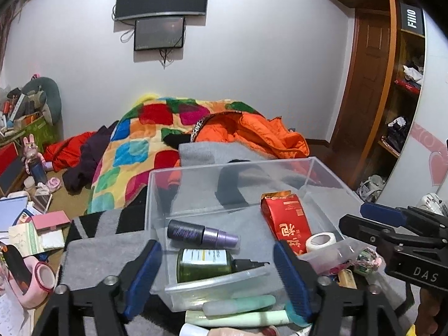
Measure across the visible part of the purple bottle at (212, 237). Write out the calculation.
True span ≈ 8.7 cm
Opposite edges: (167, 228), (238, 243)
Span in pixels = √((238 - 167)² + (243 - 228)²) = 73 px
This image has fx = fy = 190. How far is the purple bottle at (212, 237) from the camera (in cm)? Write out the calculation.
Depth = focal length · true span / span in pixels = 190 · 8.7 / 73 = 22.6 cm
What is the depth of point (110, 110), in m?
1.398
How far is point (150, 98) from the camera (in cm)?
145.2
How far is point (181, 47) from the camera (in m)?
1.220
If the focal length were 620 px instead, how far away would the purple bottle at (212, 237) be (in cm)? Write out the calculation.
Depth = focal length · true span / span in pixels = 620 · 8.7 / 73 = 73.9 cm
